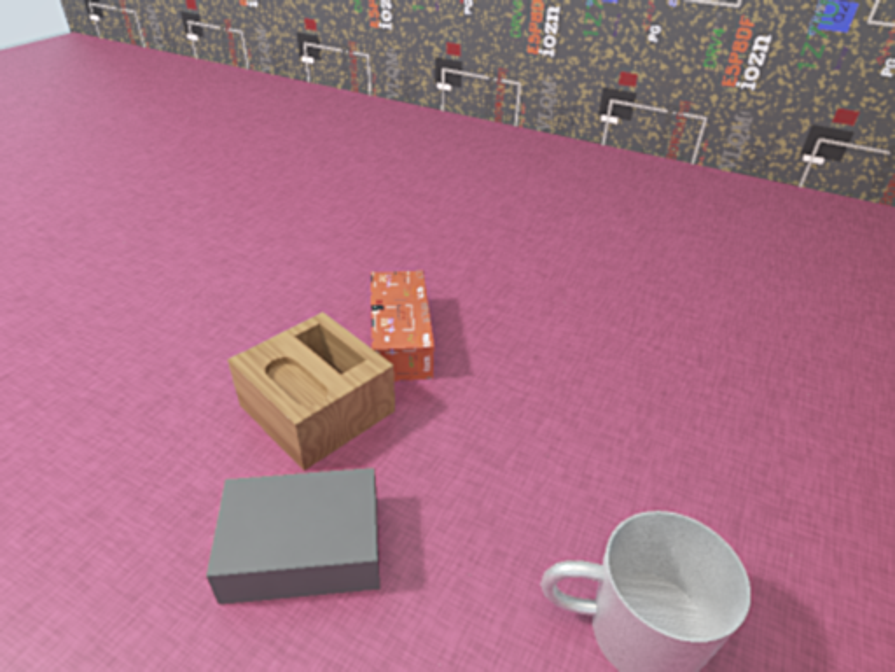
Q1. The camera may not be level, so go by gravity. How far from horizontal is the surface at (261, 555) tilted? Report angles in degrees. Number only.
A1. 0

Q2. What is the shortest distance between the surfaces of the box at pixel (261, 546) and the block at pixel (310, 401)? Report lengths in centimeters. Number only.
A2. 3.3

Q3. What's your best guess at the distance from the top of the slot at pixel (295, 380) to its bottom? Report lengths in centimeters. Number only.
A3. 0.9

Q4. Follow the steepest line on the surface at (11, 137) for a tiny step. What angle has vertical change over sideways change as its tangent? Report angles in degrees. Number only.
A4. 0

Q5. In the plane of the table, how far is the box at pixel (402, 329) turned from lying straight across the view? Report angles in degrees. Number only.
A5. 84

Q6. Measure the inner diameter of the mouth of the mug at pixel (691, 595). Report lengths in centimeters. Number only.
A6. 8.3

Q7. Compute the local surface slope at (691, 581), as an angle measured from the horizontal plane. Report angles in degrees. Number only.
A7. 86

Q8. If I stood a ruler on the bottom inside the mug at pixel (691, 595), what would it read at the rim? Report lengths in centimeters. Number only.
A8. 6.8

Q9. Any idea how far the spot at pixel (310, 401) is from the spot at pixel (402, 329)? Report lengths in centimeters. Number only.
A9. 12.7

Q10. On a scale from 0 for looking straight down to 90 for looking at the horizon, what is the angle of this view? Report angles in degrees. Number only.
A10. 51

